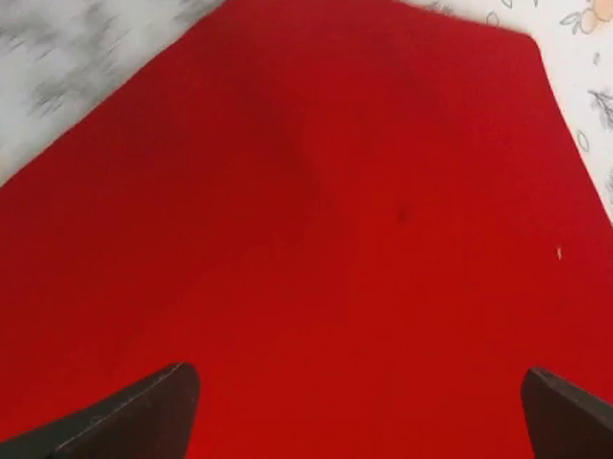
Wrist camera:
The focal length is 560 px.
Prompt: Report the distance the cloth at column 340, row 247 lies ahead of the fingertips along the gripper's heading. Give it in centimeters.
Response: 9.9

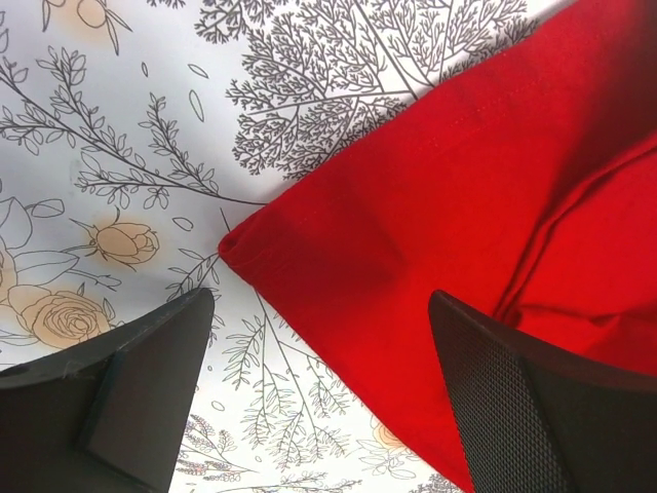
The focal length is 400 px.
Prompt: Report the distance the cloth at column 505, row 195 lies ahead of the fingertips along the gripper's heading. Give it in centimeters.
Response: 3.5

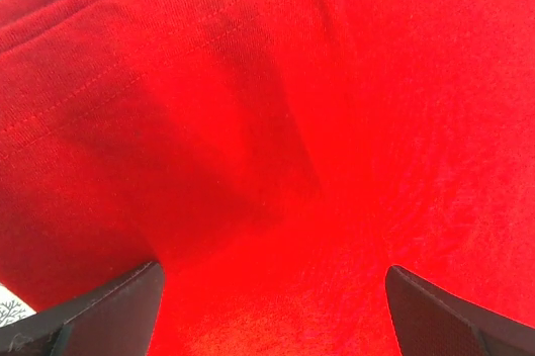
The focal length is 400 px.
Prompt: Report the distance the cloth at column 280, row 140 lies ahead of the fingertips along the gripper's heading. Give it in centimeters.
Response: 3.5

